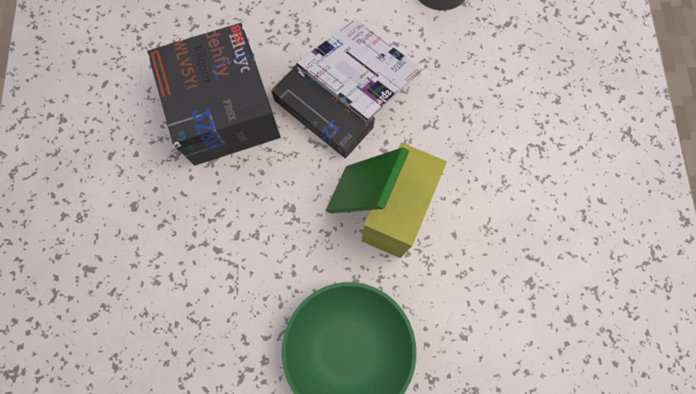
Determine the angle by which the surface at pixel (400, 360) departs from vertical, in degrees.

37 degrees

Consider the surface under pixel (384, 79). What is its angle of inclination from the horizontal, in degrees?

17 degrees

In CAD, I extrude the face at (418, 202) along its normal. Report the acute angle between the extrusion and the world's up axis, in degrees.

0 degrees

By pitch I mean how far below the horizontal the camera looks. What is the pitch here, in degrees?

76 degrees

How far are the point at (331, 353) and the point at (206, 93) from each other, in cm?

23.0 centimetres

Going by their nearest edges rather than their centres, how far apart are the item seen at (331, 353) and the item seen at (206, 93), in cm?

14.0 centimetres

